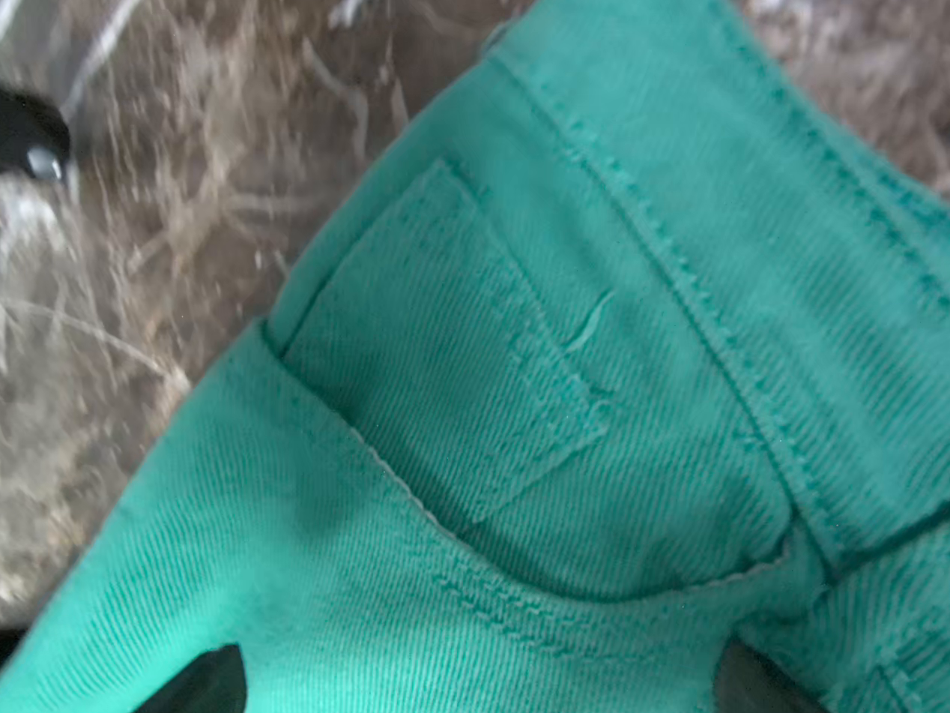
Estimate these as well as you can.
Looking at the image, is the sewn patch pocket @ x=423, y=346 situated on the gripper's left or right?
left

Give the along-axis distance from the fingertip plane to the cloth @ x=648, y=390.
~0.8 in

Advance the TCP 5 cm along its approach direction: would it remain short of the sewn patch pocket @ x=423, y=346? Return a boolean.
false

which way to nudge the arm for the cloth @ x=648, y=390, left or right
right

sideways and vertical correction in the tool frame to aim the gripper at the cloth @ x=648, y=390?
1.3 in to the right / 1.7 in up

